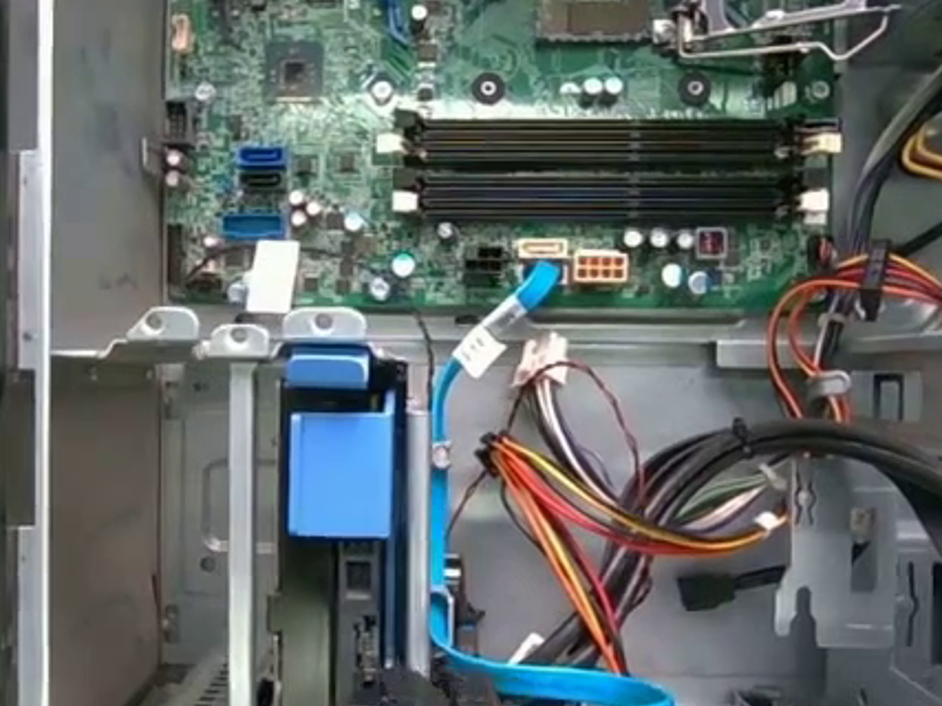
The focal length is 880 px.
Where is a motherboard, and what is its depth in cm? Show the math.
Pixel: (435, 87)
Endpoints: (168, 72), (832, 72)
Apparent size = 832 - 168 = 664 px
True size ~ 24.4 cm
Depth = focal length * true size / apparent size = 880 * 24.4 / 664 = 32.3 cm
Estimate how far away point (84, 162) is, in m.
0.26
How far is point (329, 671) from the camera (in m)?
0.19
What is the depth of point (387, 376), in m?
0.19
